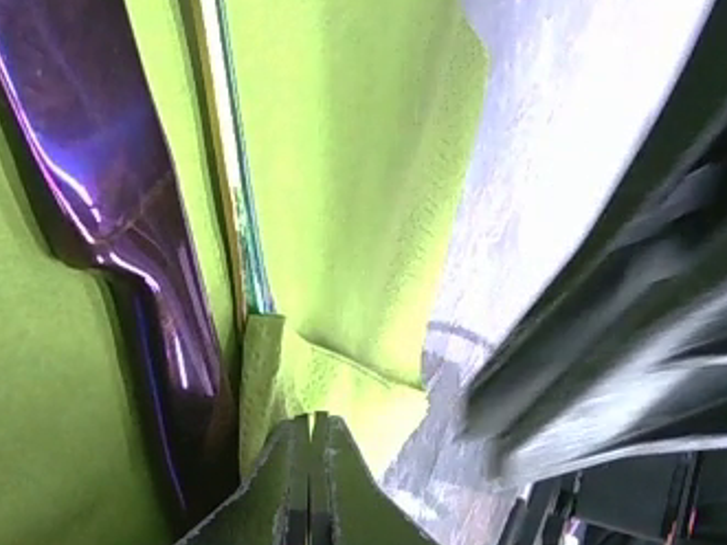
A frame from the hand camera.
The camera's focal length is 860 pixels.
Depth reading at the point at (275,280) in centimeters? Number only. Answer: 14
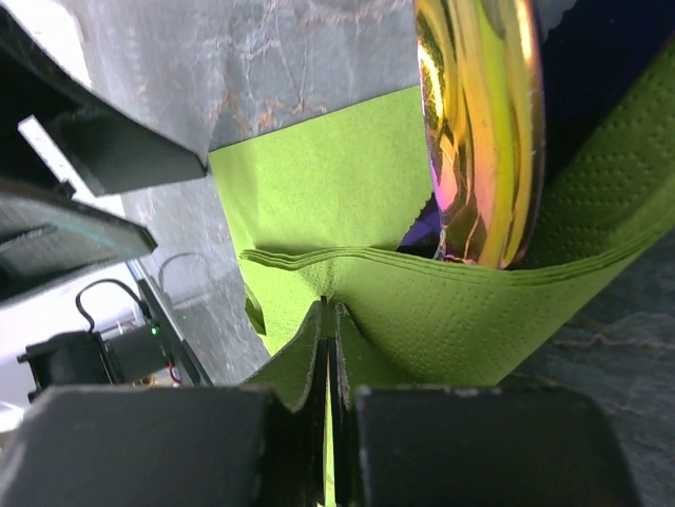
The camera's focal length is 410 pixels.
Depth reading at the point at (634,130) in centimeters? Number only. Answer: 6
